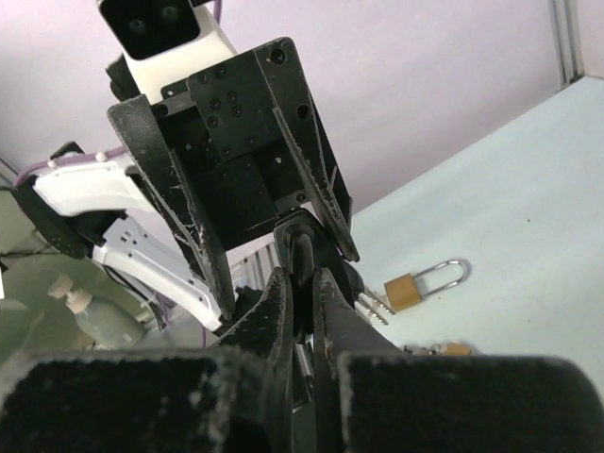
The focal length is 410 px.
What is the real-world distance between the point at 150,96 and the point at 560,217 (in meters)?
0.592

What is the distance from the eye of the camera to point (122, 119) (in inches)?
7.98

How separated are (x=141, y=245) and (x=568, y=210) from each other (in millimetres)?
613

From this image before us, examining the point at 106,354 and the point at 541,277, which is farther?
the point at 541,277

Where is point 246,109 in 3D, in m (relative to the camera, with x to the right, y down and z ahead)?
(-0.030, -0.064, 0.223)

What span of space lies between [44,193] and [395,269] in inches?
20.10

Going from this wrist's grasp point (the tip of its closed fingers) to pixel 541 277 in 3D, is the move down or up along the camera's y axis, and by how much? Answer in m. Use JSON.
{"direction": "down", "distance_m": 0.051}

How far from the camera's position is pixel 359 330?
8.6cm

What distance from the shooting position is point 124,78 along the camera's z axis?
281mm

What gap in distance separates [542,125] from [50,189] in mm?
803

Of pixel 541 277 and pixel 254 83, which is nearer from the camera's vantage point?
pixel 254 83

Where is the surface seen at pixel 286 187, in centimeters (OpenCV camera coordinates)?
(-0.9, -2.4, 24.6)

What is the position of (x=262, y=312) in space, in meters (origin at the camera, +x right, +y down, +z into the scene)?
(-0.009, 0.021, 0.097)

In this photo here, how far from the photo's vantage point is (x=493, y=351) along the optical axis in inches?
19.66

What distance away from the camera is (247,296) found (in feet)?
1.867

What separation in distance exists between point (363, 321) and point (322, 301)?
16mm

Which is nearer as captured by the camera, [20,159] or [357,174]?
[20,159]

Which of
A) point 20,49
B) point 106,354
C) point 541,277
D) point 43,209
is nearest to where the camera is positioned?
point 106,354

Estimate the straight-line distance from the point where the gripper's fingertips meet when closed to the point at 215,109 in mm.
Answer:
118

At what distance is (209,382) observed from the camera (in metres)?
0.033

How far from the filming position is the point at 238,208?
0.791ft

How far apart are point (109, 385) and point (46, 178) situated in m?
0.497

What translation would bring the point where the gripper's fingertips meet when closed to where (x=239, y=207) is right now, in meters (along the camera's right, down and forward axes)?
(-0.038, -0.029, 0.092)

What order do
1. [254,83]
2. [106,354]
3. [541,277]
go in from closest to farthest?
[106,354], [254,83], [541,277]

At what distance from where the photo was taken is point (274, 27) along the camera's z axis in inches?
27.31

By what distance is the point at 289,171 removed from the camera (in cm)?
24.3

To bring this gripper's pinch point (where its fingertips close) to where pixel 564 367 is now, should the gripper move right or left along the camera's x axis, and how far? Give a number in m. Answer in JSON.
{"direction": "right", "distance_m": 0.021}
